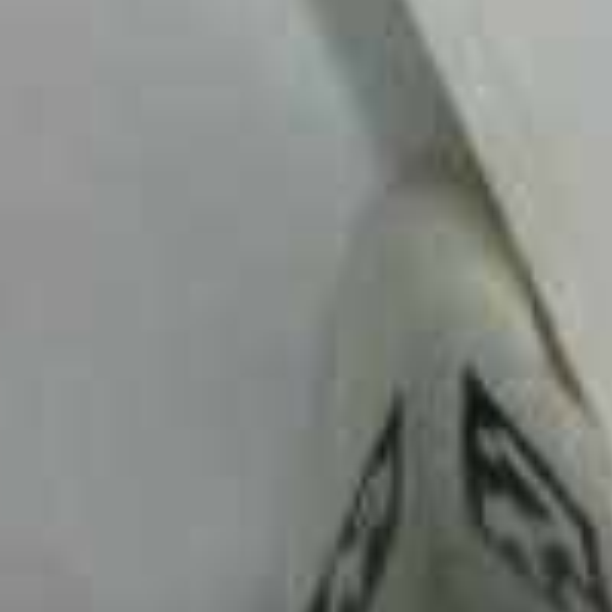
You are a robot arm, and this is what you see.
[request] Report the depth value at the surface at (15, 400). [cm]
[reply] Maybe 17.1 cm.
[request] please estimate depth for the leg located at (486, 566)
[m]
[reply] Its depth is about 0.086 m.
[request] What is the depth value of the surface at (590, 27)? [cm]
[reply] It's about 12.4 cm away.
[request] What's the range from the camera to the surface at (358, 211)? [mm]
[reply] Roughly 159 mm.
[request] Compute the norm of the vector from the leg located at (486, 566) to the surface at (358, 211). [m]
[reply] ~0.077 m
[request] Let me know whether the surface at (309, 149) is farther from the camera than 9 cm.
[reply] Yep.
